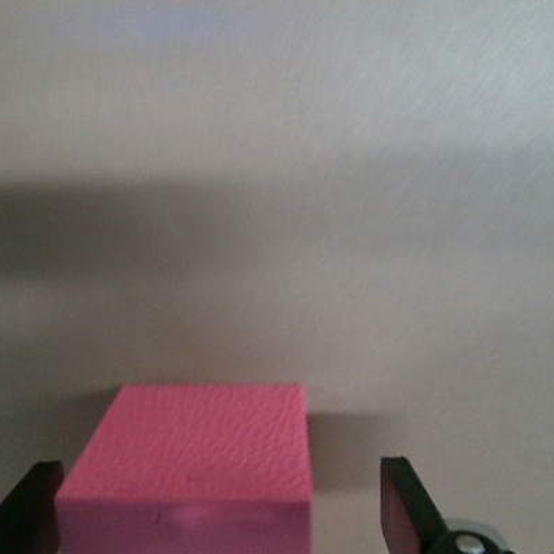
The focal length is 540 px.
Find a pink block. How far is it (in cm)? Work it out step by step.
Position in the image: (182, 503)
Edge pixels: (58, 493), (310, 493)
Span in the image = 310 − 58 = 252 px
Physical span ≈ 5.7 cm
Distance = focal length × physical span / span in the image = 540 × 5.7 / 252 = 12.2 cm
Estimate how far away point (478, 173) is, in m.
0.159
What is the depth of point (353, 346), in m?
0.171
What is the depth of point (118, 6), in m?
0.151
